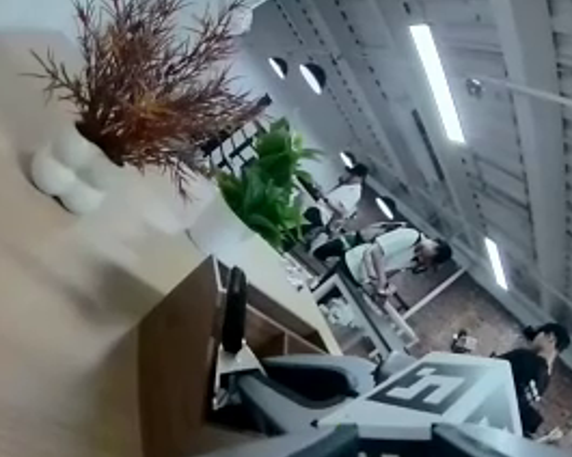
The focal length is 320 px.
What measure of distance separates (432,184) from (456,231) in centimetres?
81.2

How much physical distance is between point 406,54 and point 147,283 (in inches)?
151.45

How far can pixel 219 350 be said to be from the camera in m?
0.256

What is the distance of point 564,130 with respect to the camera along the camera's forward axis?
6.524 feet

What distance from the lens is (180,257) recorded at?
1.789 ft

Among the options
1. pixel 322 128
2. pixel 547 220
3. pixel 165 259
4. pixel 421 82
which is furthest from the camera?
pixel 322 128

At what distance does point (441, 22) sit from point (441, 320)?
3.770 meters

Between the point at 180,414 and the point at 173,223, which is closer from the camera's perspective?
the point at 180,414

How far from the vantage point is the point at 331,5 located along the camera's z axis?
4.494 meters

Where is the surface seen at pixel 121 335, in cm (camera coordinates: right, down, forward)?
(-16.9, 10.1, 32.5)

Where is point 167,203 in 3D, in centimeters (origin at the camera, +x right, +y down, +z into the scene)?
(-22.4, -4.8, 64.6)

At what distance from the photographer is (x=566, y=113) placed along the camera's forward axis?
6.088ft

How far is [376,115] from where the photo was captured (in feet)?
15.898

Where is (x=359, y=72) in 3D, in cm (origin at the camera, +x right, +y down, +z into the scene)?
(100.5, -244.7, 481.3)

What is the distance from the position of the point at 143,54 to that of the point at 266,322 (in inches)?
11.59

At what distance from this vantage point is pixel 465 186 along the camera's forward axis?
4078 millimetres

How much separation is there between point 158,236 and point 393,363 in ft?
1.469

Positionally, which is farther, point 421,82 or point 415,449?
point 421,82

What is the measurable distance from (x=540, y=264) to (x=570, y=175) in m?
1.193

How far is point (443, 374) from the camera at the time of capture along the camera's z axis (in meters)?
0.142

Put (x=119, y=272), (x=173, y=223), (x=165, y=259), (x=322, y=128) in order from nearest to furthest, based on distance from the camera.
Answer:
1. (x=119, y=272)
2. (x=165, y=259)
3. (x=173, y=223)
4. (x=322, y=128)

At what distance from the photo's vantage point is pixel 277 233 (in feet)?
2.027

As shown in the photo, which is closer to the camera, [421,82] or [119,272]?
[119,272]
